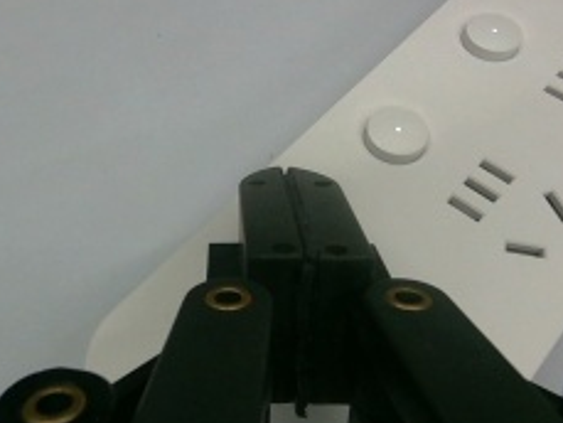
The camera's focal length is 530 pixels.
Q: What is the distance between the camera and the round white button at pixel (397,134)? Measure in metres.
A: 0.121 m.
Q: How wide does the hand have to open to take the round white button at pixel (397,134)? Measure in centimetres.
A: 1.5 cm.
